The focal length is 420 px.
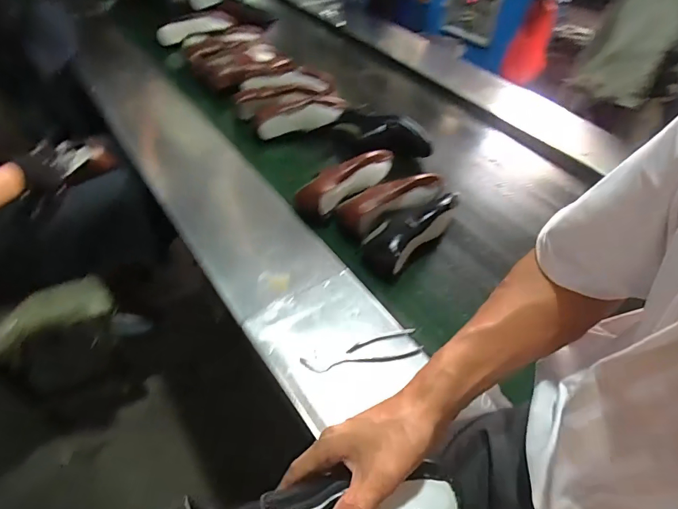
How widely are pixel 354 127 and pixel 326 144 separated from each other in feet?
0.293

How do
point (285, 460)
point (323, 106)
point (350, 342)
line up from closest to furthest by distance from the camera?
point (350, 342)
point (323, 106)
point (285, 460)

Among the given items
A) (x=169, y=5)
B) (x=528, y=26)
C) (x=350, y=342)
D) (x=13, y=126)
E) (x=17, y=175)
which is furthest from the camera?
(x=528, y=26)

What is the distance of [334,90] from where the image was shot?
1.341m

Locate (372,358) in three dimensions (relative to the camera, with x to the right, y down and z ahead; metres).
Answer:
(0.054, 0.171, 0.685)

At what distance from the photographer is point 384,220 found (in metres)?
0.862

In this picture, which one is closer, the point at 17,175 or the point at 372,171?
the point at 17,175

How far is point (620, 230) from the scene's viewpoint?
31.0cm

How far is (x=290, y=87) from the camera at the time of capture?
1.176m

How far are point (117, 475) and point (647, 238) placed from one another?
141.6 cm

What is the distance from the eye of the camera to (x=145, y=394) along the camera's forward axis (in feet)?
4.345

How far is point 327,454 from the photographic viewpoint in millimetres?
346

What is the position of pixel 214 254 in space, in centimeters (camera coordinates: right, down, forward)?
(-24.3, -0.1, 81.2)

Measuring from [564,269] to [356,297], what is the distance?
0.429 metres

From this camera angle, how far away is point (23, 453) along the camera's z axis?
120.1 cm

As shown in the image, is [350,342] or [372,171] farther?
[372,171]

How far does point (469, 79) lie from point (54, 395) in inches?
62.82

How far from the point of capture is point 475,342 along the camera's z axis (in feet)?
1.198

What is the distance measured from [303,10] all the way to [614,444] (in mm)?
2015

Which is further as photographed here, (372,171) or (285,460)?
(285,460)

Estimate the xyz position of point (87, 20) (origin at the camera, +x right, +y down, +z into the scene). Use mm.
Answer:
(-850, -792, 1411)

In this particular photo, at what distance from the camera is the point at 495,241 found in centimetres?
92.4

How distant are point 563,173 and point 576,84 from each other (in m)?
0.557
